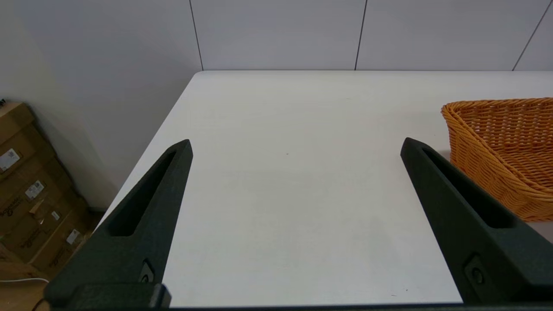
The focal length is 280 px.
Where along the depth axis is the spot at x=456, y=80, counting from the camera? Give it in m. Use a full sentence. Looking through the camera, the spot at x=456, y=80 is about 0.694 m away.
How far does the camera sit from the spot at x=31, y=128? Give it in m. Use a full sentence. The distance between the lens and the spot at x=31, y=128 is 0.769 m.
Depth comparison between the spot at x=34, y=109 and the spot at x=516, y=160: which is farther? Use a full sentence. Of the spot at x=34, y=109 and the spot at x=516, y=160, the camera is farther from the spot at x=34, y=109.
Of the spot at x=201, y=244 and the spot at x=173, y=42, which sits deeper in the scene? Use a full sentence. In terms of distance to the camera, between the spot at x=201, y=244 and the spot at x=173, y=42 the larger belongs to the spot at x=173, y=42.
